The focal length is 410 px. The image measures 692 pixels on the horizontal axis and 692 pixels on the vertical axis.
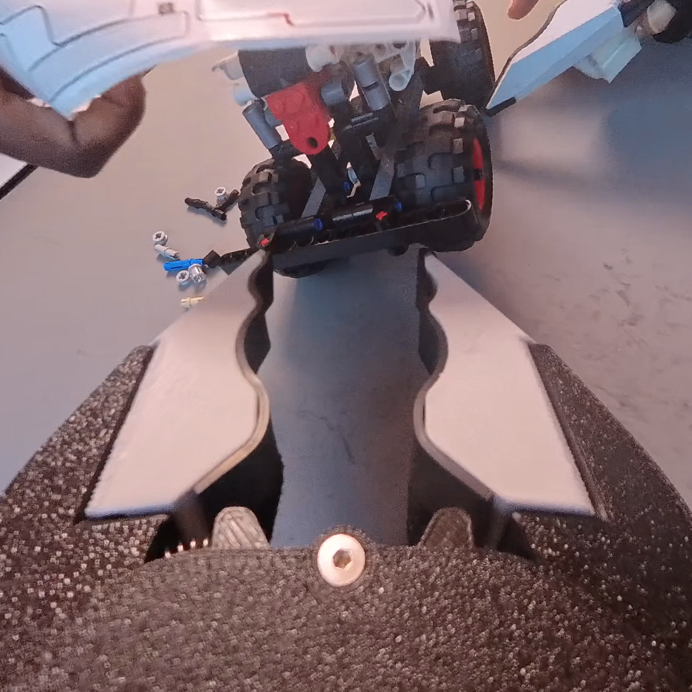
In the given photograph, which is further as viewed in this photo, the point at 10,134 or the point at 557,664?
the point at 10,134

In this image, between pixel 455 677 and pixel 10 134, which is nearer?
pixel 455 677

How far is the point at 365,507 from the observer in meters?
0.163

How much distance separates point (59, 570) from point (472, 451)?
6.2cm

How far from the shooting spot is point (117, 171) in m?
0.278

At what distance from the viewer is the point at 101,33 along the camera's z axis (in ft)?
0.300

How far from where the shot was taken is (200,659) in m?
0.048

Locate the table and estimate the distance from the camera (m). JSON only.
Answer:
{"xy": [659, 340], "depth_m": 0.163}

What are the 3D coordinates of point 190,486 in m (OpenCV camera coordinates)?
(-0.024, 0.021, 0.068)

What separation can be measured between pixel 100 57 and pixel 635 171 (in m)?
0.230

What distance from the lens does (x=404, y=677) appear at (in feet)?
0.154

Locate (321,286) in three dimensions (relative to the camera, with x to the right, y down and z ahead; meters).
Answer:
(-0.012, -0.032, 0.207)

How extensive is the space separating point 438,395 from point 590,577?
0.035 meters

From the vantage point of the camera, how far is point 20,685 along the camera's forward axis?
0.048 metres

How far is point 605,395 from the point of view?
16.0cm

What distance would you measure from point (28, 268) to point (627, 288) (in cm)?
33.0

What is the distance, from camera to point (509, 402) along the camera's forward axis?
0.081 m
